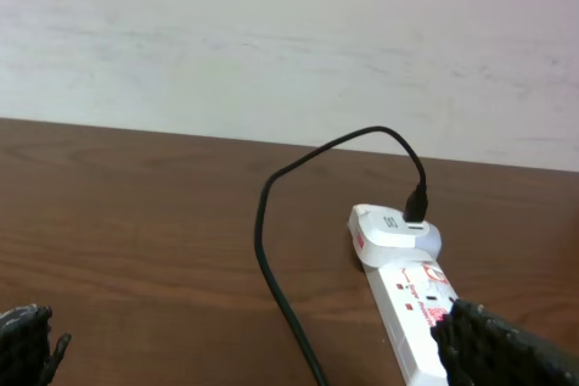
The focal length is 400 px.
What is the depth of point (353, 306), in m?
0.332
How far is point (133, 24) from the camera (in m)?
0.531
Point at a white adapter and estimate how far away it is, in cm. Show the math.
Position in the image: (395, 244)
Opposite edges: (379, 310), (448, 284)
Size in pixels = √((448 − 379)² + (310 − 284)²) = 74 px
Real size ≈ 6.2 cm
Distance from the camera = focal length × real size ÷ size in pixels = 400 × 6.2 ÷ 74 = 33.5 cm
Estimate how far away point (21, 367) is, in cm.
8.1
